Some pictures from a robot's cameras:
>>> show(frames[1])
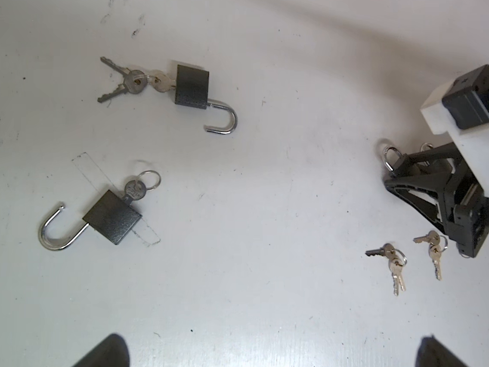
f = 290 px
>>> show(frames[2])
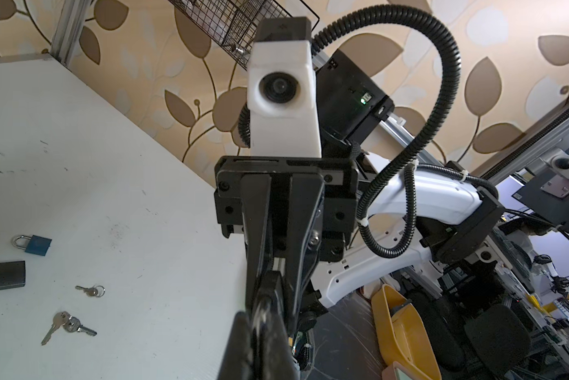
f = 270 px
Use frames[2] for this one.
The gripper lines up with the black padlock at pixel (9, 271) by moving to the left.
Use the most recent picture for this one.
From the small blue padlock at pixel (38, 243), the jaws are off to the right as seen in the photo.
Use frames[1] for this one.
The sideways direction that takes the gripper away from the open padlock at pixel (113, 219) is right.
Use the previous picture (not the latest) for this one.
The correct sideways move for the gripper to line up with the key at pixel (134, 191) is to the left.
